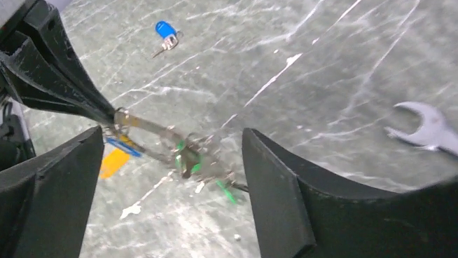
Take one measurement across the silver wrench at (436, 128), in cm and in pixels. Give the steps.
Physical span ≈ 3.9 cm
Endpoints: (429, 150), (442, 114)
Span in pixels = √((442 - 429)² + (150 - 114)²) = 38 px
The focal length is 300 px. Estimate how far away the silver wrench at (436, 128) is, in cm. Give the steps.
Depth = focal length × physical span / span in pixels = 300 × 3.9 / 38 = 30.8 cm
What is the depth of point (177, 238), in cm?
37.1
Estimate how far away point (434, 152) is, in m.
0.290
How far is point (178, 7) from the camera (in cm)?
53.1
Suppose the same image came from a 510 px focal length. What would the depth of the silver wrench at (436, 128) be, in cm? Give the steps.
Depth = focal length × physical span / span in pixels = 510 × 3.9 / 38 = 52.3 cm
